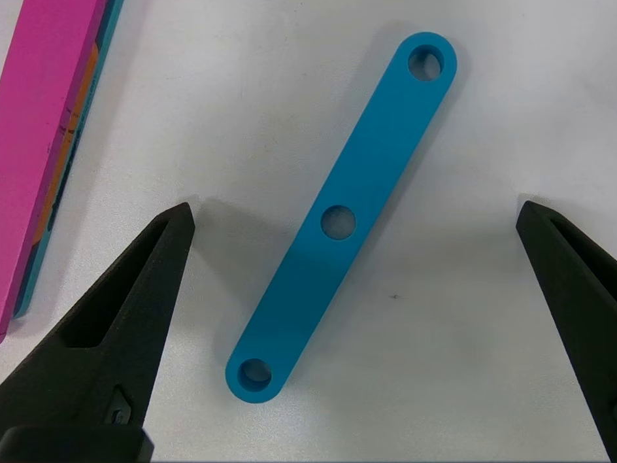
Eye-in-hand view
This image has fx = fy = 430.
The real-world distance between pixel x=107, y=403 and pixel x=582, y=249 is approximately 0.107 m.
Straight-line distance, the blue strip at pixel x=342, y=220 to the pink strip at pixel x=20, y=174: 0.090 m.
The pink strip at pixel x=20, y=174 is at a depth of 0.119 m.
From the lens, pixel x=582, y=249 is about 0.099 m away.
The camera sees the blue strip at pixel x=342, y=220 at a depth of 0.126 m.
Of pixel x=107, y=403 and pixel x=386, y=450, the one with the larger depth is pixel x=386, y=450.
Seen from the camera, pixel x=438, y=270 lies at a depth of 0.130 m.
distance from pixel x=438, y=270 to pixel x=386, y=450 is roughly 0.059 m
